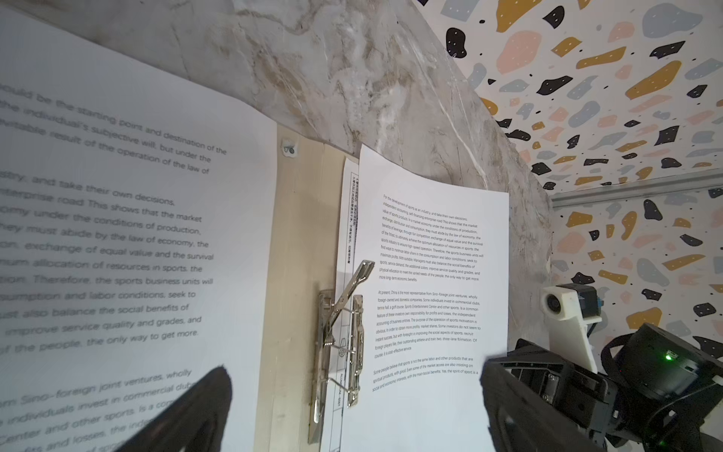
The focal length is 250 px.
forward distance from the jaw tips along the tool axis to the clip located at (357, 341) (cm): 7
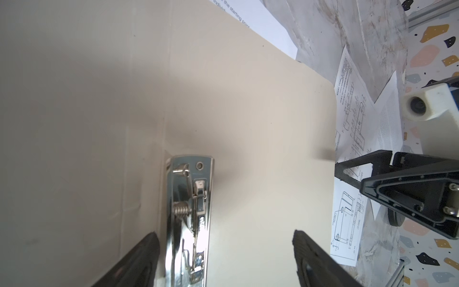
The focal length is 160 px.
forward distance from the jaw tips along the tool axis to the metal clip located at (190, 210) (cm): 2
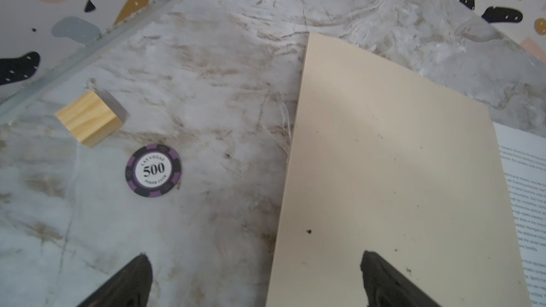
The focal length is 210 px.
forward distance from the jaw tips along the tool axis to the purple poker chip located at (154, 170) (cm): 8
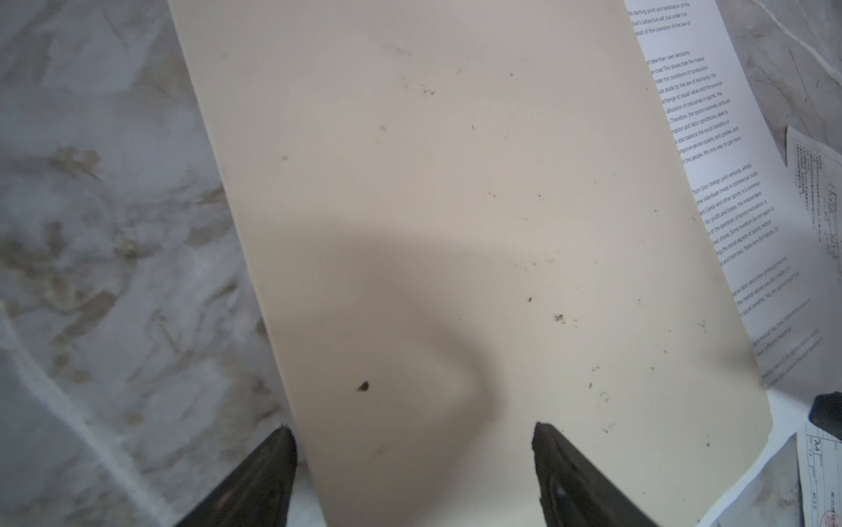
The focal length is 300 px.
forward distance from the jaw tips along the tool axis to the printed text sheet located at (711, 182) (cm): 13
